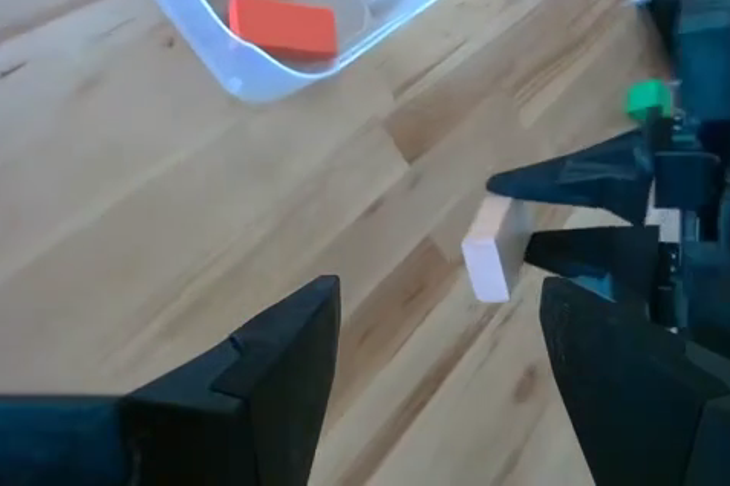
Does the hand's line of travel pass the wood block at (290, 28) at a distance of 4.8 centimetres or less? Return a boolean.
False
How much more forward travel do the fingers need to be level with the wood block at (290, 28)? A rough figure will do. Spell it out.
Twenty-one centimetres
